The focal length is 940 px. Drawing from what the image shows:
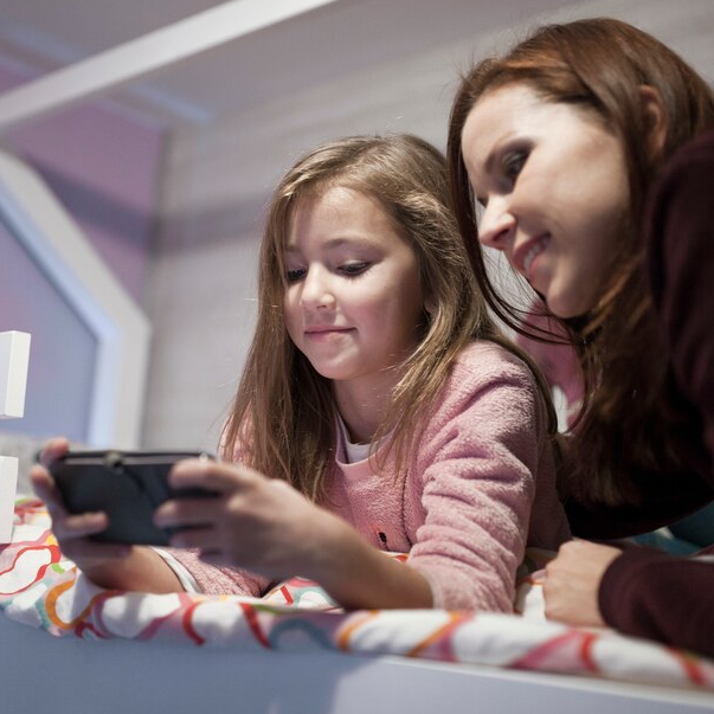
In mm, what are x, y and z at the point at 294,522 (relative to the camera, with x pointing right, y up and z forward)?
(-38, -100, 563)

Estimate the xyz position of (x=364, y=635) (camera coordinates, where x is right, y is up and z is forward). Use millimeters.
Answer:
(4, -168, 566)

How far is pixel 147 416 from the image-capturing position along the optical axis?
225 centimetres

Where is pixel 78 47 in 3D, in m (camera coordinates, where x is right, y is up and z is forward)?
(-0.61, 0.68, 2.05)

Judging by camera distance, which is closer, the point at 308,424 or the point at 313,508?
the point at 313,508

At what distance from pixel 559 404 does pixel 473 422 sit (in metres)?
0.76

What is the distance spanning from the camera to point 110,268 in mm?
2259

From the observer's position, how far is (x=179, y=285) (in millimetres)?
2278

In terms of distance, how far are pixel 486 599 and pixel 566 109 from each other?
38cm

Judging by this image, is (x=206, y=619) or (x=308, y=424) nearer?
(x=206, y=619)

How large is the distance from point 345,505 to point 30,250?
1.31 metres

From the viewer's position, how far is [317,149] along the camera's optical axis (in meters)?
1.05

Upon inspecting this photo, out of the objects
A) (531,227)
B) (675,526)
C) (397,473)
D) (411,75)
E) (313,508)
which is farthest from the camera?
(411,75)

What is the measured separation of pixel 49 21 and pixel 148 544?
1.61 m

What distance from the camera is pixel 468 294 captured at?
3.29 ft

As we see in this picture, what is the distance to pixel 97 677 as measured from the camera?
0.70 metres

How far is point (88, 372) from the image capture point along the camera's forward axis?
2.14 m

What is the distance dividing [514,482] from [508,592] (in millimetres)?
100

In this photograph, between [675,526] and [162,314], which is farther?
[162,314]

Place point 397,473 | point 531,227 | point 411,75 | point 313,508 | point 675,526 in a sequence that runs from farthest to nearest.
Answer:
1. point 411,75
2. point 675,526
3. point 397,473
4. point 531,227
5. point 313,508

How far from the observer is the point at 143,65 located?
1617mm

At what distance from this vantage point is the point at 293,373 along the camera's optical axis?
1058 mm

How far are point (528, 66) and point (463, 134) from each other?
77 millimetres
